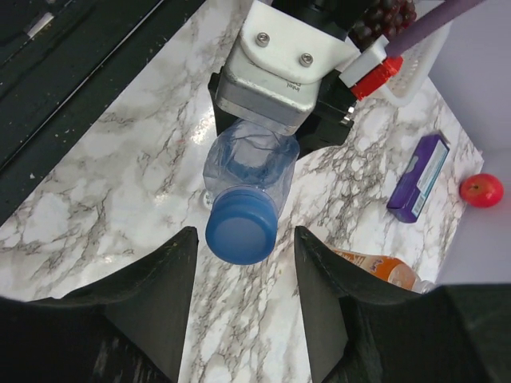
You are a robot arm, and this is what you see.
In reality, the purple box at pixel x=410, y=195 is 6 cm wide.
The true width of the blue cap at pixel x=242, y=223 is 3 cm.
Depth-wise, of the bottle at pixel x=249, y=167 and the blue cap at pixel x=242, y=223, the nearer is the blue cap.
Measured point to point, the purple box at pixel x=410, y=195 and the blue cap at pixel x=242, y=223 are 54 cm apart.
